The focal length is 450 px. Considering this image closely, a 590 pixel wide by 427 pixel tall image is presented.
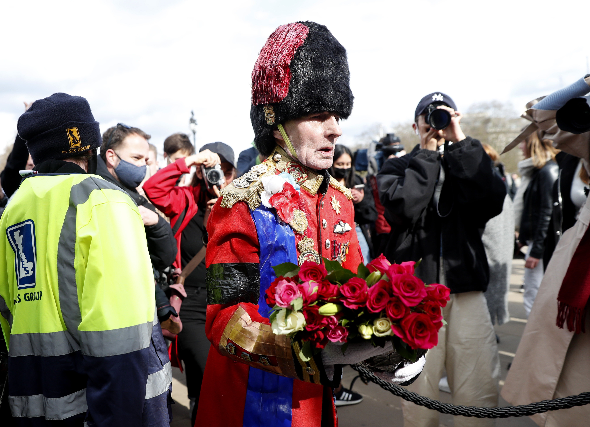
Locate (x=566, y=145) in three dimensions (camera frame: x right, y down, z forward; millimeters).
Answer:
(1627, -409, 2707)

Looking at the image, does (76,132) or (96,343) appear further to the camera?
(76,132)

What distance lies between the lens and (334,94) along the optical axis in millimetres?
1723

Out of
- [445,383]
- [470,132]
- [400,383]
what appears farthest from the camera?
[470,132]

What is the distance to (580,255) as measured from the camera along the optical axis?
240 centimetres

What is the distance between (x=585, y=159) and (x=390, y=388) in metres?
1.98

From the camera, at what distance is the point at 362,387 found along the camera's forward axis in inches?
175

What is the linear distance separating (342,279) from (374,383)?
3.40m

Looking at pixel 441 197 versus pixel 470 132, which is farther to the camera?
pixel 470 132

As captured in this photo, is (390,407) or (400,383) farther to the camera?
(390,407)

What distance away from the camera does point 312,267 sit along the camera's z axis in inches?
49.2

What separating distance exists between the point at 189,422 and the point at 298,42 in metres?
3.27

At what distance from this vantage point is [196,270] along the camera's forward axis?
340 cm

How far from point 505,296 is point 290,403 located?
365 cm

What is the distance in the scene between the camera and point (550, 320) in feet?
8.49

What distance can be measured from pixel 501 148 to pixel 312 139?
3707 cm

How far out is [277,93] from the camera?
168 centimetres

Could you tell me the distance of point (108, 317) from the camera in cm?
155

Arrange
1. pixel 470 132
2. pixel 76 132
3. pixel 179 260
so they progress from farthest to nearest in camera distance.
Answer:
pixel 470 132
pixel 179 260
pixel 76 132

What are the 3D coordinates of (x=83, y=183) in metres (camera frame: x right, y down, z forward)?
(-0.79, -0.11, 1.69)

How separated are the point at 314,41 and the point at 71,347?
4.76 ft

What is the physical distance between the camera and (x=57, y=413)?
1.59 metres

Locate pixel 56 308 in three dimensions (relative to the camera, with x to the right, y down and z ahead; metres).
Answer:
(-0.86, 0.34, 1.63)
